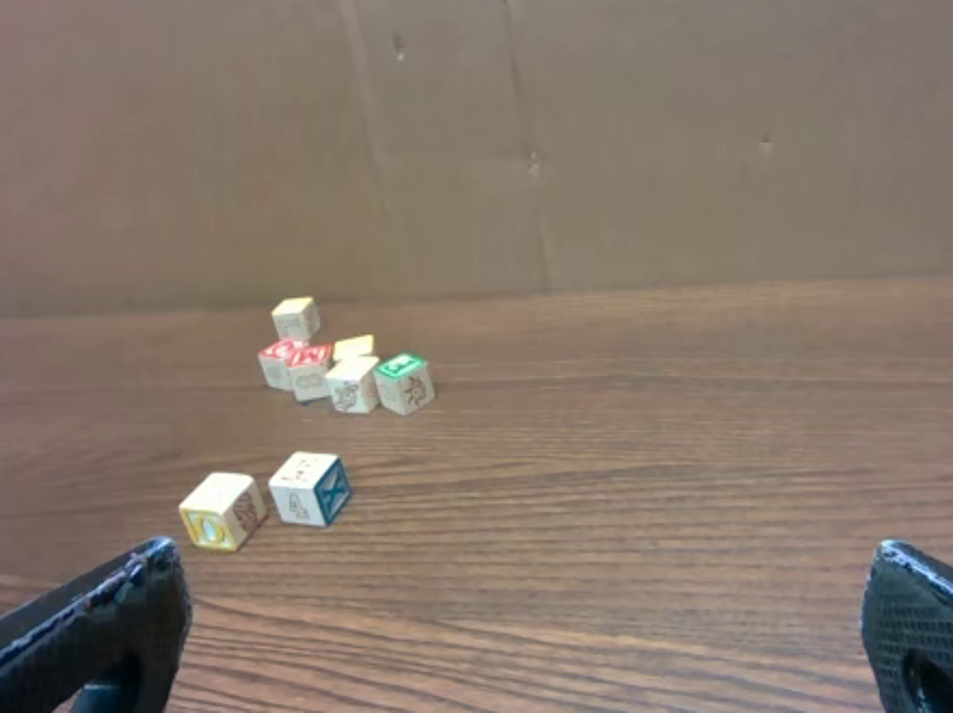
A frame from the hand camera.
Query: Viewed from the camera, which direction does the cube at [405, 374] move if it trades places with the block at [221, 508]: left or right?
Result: left
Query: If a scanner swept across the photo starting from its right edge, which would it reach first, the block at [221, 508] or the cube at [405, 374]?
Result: the cube
